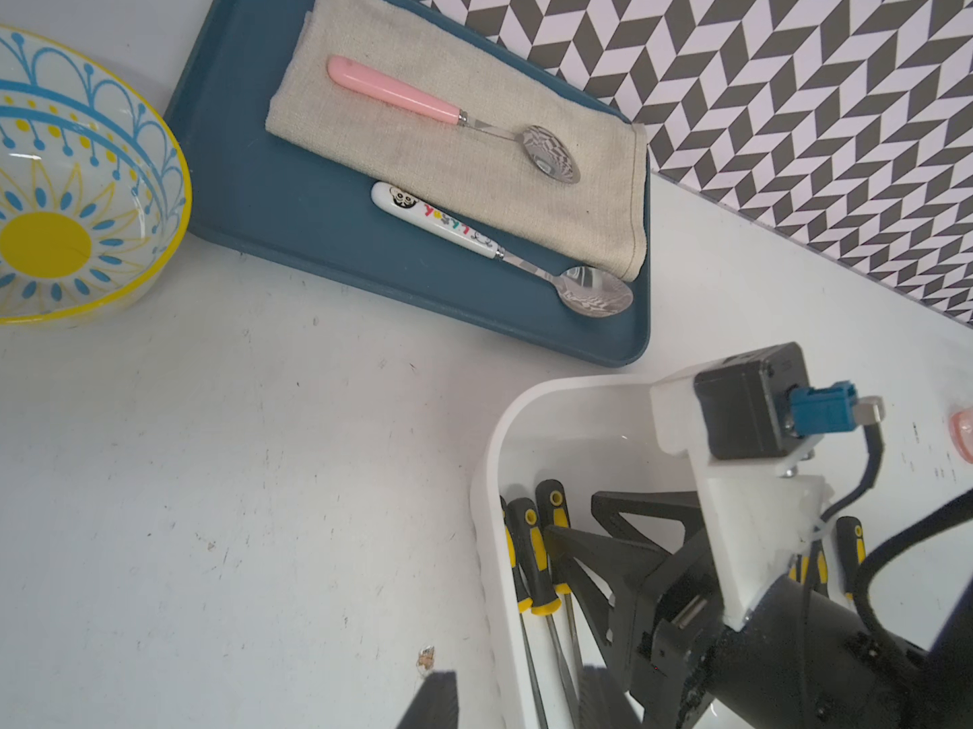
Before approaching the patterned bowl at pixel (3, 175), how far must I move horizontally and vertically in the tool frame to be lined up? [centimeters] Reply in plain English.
Aligning the claw with the patterned bowl at pixel (3, 175) in the gripper's frame takes 24cm left and 9cm up.

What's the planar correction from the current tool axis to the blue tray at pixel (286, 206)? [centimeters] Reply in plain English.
To center the blue tray at pixel (286, 206) on the tool axis, the gripper moves 12cm left and 7cm up.

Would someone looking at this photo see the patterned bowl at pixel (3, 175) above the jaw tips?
Yes.

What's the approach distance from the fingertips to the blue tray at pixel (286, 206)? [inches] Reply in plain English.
The along-axis distance from the fingertips to the blue tray at pixel (286, 206) works out to 10in.

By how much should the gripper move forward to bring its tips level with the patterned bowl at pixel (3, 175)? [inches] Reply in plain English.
In the pointing direction, the distance still to close between the jaws and the patterned bowl at pixel (3, 175) is 7in.

